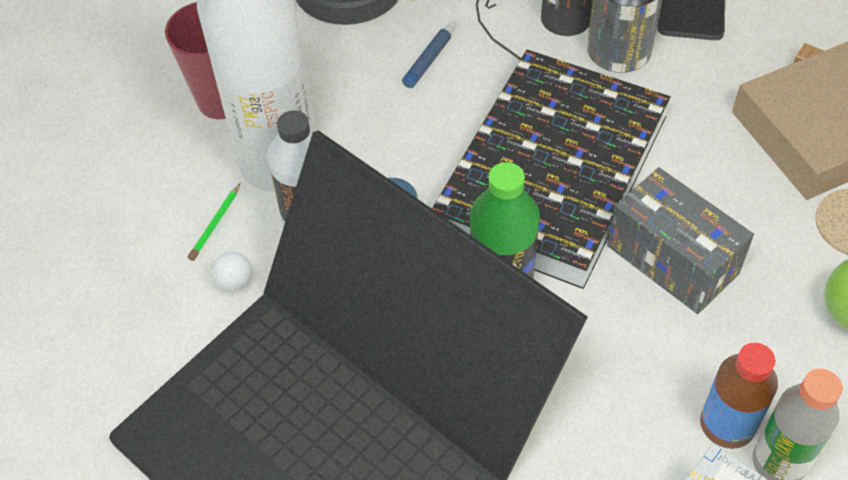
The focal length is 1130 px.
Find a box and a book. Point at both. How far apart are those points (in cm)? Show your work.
Box: at (679, 239), depth ≈ 106.0 cm
Book: at (561, 156), depth ≈ 116.8 cm
Offset in the image plane ≈ 13.0 cm
Depth offset = 116.8 - 106.0 = 10.8 cm
Total distance = √(offset in the image plane² + depth offset²) = √(13.0² + 10.8²) = 16.9 cm
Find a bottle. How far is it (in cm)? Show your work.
Location: (740, 396)
Edge pixels: (713, 381), (768, 408)
Size in pixels = √((768 - 713)² + (408 - 381)²) = 61 px
True size ≈ 5.0 cm
Distance from the camera = focal length × true size / size in pixels = 1130 × 5.0 / 61 = 92.6 cm
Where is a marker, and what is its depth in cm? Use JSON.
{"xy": [428, 56], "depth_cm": 127.9}
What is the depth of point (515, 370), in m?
0.951
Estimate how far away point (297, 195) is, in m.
1.049
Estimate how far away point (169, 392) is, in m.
1.051
